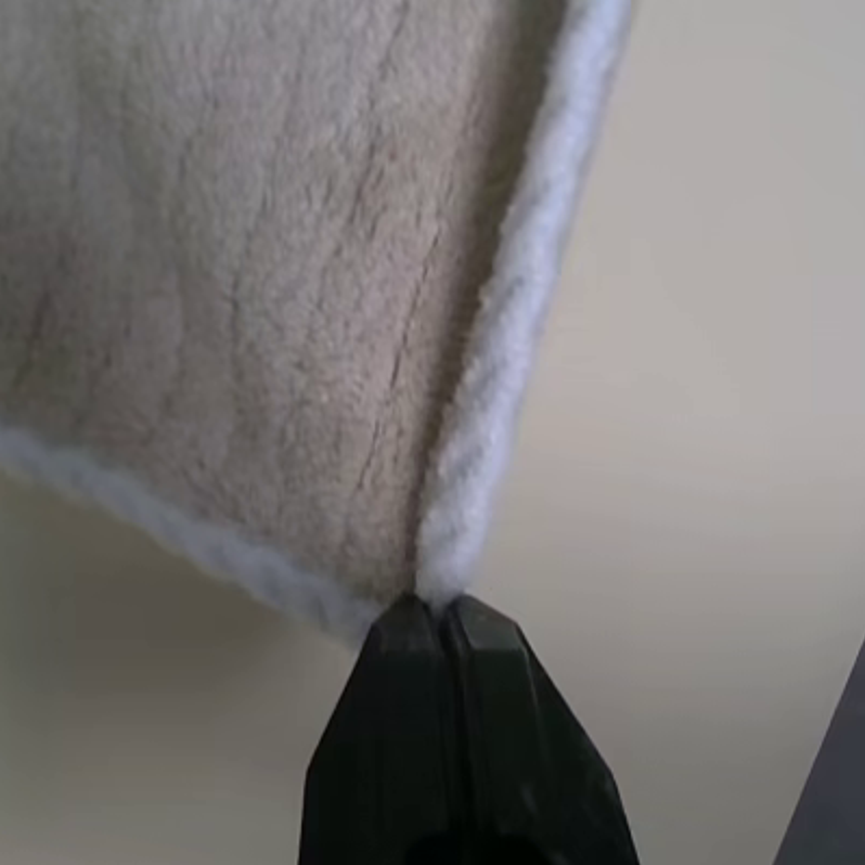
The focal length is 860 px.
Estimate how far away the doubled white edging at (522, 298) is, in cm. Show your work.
Physical size ≈ 1.1 cm
Edges: (487, 288), (547, 305)
Size in the image = sqrt((547 - 487)^2 + (305 - 288)^2) = 62 px
Distance = focal length * physical size / size in the image = 860 * 1.1 / 62 = 15.3 cm
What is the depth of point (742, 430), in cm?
19.4
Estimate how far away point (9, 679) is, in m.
0.189
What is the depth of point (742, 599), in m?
0.206
